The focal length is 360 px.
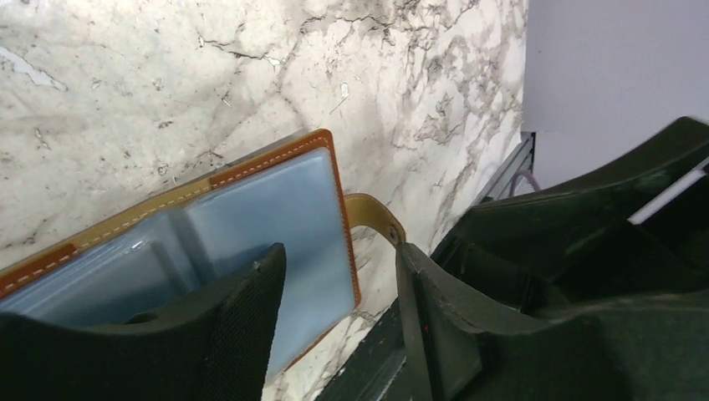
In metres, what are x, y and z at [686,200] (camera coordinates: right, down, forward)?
(0.155, -0.002, 0.169)

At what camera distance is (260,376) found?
105mm

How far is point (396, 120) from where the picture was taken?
0.238m

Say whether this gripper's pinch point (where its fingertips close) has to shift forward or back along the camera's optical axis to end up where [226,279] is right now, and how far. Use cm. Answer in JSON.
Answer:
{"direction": "back", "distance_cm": 4.8}

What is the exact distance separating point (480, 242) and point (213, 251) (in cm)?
11.3

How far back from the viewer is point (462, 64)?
12.40 inches

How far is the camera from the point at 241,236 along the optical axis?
0.134m

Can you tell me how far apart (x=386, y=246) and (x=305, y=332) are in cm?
10.2

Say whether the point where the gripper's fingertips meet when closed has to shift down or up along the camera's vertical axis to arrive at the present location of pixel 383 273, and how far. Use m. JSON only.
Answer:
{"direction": "down", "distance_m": 0.030}

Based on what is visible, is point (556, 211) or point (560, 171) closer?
point (556, 211)

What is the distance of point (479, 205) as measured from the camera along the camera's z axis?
15.8cm

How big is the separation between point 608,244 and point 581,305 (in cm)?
3.3

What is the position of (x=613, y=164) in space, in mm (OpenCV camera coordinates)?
(122, -20, 171)

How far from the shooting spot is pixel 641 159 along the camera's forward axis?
166 mm

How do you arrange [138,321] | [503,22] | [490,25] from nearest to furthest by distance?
[138,321] < [490,25] < [503,22]

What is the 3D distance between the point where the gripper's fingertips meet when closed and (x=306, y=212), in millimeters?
21

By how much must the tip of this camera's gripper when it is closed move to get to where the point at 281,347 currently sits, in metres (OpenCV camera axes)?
(-0.027, 0.045, 0.010)

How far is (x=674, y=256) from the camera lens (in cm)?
15.7

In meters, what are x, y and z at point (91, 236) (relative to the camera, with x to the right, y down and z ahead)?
(-0.077, 0.009, 0.104)

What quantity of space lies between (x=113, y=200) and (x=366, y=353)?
20.1 cm

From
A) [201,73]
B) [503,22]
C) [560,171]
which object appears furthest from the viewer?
[560,171]

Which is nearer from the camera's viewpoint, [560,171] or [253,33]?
[253,33]

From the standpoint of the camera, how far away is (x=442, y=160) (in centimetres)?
31.3

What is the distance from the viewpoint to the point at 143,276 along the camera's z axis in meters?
0.108

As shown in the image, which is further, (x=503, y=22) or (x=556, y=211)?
(x=503, y=22)

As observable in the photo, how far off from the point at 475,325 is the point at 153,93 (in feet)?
0.372
